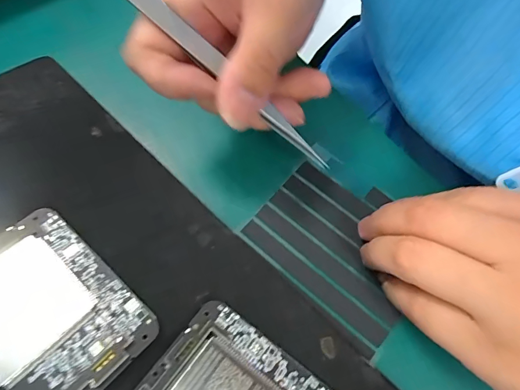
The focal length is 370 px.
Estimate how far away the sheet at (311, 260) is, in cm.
20.1
